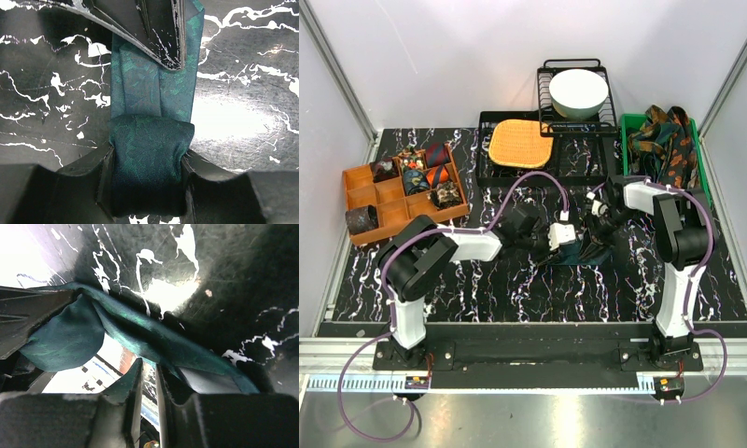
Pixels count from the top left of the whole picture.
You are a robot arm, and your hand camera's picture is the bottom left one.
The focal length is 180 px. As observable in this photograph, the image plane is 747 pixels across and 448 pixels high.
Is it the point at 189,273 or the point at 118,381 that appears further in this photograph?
the point at 118,381

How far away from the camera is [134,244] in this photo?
7.2 centimetres

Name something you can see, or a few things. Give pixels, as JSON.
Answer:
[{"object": "teal tie", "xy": [154, 336]}]

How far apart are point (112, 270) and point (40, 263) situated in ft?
0.366

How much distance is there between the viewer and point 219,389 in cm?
9.7

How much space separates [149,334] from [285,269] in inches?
2.95

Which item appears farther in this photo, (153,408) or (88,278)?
(153,408)

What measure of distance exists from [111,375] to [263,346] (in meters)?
0.418

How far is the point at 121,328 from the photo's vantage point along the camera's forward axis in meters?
0.124

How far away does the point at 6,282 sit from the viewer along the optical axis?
0.461 meters

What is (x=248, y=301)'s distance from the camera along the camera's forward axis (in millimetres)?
58

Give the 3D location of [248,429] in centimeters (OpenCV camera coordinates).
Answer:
(1.6, 1.6, 3.0)

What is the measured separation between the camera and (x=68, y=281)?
0.153 metres

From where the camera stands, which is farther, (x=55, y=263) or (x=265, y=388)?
(x=55, y=263)

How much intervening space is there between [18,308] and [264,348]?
15.2 centimetres

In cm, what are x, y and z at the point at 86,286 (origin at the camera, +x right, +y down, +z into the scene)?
(-4.6, -3.6, 12.7)

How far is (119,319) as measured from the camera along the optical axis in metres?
0.122

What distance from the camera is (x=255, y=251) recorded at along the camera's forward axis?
0.046m
